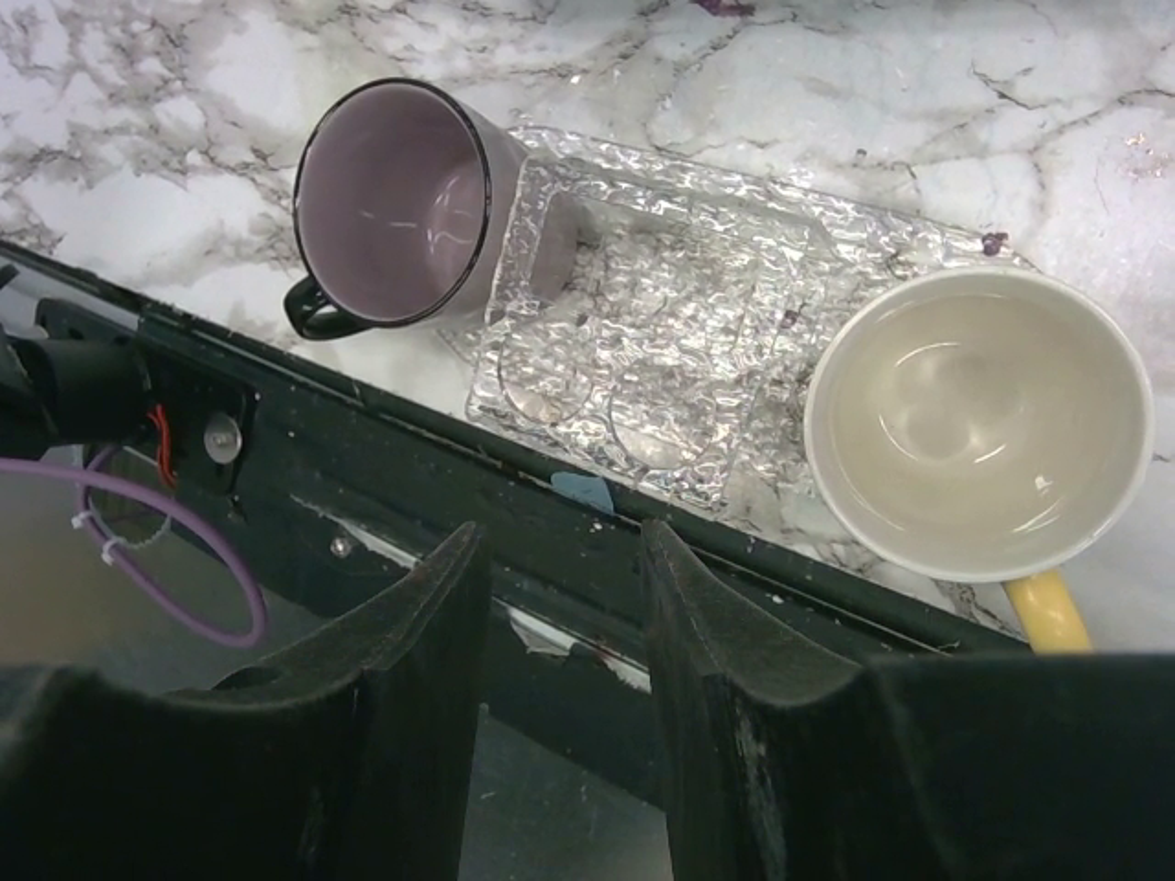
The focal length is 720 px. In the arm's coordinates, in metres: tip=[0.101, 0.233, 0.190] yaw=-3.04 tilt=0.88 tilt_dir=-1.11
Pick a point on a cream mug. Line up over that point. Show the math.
Cream mug: pixel (981, 412)
Where the gripper would land: (693, 487)
Offset right in the picture ≈ 0.090 m
Offset up in the picture ≈ 0.022 m
Picture right, in the arm's axes = (cos(yaw), sin(yaw)) = (cos(-3.04), sin(-3.04)) = (-0.995, -0.101)
Picture up, in the arm's axes = (-sin(yaw), cos(yaw)) = (0.101, -0.995)
Move = offset right · picture right + offset up · picture up = 0.090 · (-0.995, -0.101) + 0.022 · (0.101, -0.995) = (-0.087, -0.031) m
New position = tip + move = (0.101, 0.233) + (-0.087, -0.031) = (0.014, 0.202) m
Distance to move = √((-0.087)² + (-0.031)²) = 0.092 m
Already lined up (within 0.02 m)? 0.092 ≥ 0.02, so no
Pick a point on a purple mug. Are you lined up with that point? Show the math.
Purple mug: pixel (406, 184)
Where the gripper would land: (693, 487)
Offset right in the picture ≈ -0.139 m
Offset up in the picture ≈ 0.126 m
Picture right, in the arm's axes = (cos(yaw), sin(yaw)) = (cos(-3.04), sin(-3.04)) = (-0.995, -0.101)
Picture up, in the arm's axes = (-sin(yaw), cos(yaw)) = (0.101, -0.995)
Move = offset right · picture right + offset up · picture up = -0.139 · (-0.995, -0.101) + 0.126 · (0.101, -0.995) = (0.151, -0.111) m
New position = tip + move = (0.101, 0.233) + (0.151, -0.111) = (0.252, 0.122) m
Distance to move = √(0.151² + (-0.111)²) = 0.187 m
Lined up (within 0.02 m)? 0.187 ≥ 0.02, so no
